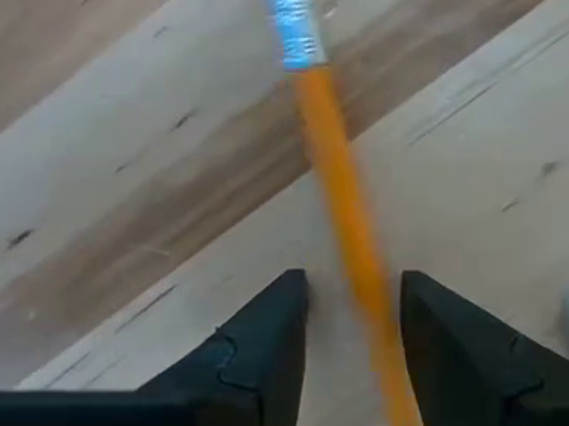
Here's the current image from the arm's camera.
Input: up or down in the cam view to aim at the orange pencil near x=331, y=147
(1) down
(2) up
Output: (2)
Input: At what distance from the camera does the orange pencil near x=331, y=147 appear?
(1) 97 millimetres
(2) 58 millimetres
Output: (1)
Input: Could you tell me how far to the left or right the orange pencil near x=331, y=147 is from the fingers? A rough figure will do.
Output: 6 millimetres left
